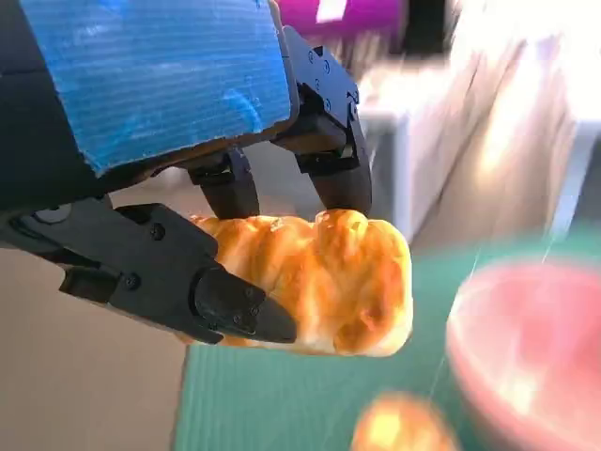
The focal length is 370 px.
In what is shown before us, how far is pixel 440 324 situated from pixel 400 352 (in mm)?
66

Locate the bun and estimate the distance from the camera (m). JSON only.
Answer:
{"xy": [399, 425], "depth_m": 0.269}

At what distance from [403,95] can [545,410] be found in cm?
113.1

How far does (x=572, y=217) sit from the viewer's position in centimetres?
102.3

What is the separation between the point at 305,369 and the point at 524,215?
1518 millimetres

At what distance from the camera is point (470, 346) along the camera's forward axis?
304 millimetres

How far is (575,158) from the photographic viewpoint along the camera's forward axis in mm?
933

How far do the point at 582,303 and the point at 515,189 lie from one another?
1654 millimetres

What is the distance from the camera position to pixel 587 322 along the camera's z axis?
323 mm

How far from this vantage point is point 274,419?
33.7 centimetres

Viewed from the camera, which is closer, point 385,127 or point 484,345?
point 484,345

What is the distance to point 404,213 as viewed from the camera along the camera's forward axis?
1.35 m

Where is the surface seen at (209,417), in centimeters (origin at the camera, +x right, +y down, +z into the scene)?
(-8.4, 17.9, 34.5)

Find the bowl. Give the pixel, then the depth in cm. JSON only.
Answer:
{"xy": [526, 348], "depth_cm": 33.5}

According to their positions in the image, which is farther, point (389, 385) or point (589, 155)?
point (589, 155)

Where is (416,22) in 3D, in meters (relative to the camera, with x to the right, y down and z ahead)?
(0.470, -0.825, 1.465)

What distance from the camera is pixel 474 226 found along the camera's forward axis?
153.0cm

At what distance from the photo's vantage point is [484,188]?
1815mm

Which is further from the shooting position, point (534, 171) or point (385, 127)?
point (534, 171)
